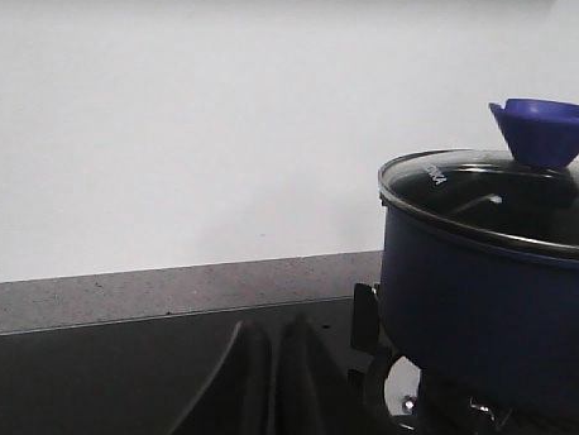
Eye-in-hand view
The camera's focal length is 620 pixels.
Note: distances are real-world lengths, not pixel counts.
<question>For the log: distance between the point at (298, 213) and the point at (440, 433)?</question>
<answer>Around 11.1in.</answer>
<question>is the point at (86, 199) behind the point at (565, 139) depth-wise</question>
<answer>Yes</answer>
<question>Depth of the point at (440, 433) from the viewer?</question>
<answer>14.1in from the camera.</answer>
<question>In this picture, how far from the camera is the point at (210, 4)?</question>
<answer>20.1in, roughly.</answer>
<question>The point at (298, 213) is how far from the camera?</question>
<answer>The camera is 23.5in from the point at (298, 213).</answer>
